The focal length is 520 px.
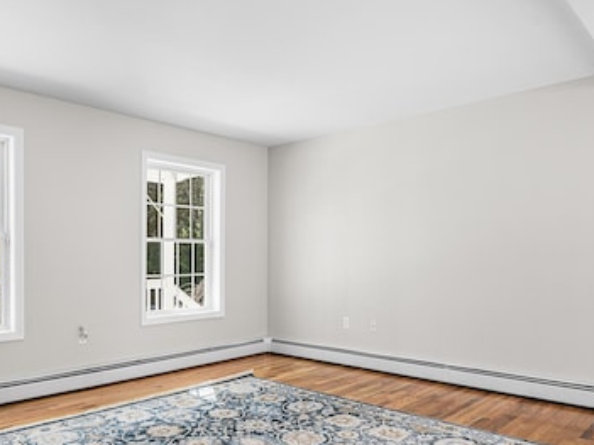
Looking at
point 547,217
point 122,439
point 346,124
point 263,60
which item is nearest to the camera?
point 122,439

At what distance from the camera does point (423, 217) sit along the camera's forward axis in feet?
17.3

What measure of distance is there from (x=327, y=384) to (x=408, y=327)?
1.08m

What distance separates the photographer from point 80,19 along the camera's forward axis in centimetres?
310

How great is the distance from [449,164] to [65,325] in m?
3.89

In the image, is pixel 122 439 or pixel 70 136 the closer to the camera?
pixel 122 439

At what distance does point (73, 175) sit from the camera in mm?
4588

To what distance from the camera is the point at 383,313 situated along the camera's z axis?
17.9ft

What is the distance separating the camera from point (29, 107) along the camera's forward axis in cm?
431

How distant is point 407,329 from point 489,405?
122cm

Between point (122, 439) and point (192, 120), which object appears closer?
point (122, 439)

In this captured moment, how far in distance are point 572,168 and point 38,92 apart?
4493 mm

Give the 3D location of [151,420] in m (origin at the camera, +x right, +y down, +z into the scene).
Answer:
(-1.05, 1.43, 3.53)

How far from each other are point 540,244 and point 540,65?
57.2 inches

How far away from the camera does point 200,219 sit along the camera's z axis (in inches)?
235

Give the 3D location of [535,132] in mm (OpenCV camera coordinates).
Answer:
(2013, -745, 4672)

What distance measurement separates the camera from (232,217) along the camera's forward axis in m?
6.15

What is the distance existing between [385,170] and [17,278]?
371 cm

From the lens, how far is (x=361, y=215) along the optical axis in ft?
18.8

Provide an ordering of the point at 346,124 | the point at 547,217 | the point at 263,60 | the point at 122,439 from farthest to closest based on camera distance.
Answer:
the point at 346,124, the point at 547,217, the point at 263,60, the point at 122,439

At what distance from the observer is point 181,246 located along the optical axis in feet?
18.8

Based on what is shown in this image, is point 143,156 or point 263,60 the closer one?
point 263,60

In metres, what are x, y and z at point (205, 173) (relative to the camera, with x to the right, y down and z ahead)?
(-1.08, -0.56, 5.99)
